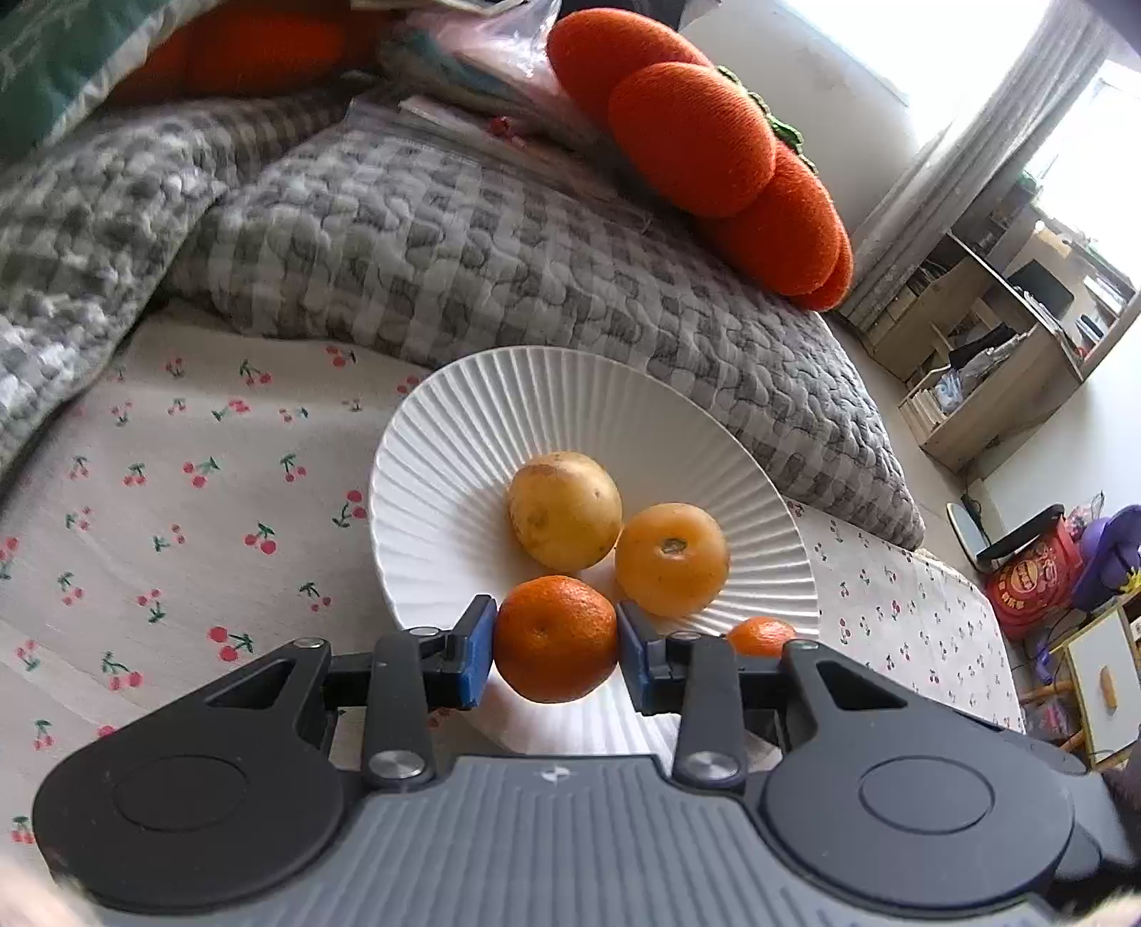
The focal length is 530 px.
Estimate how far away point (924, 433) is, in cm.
163.6
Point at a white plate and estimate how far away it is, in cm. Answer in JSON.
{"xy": [457, 457], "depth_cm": 21.8}
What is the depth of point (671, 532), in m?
0.22
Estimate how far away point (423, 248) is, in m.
0.25
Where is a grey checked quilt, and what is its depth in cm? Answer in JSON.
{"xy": [500, 250], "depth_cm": 26.8}
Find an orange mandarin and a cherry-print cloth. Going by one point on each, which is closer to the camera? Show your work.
Orange mandarin: at (555, 639), depth ~ 13.0 cm
Cherry-print cloth: at (179, 514), depth ~ 17.6 cm
Depths: 13.0 < 17.6
Closer: orange mandarin
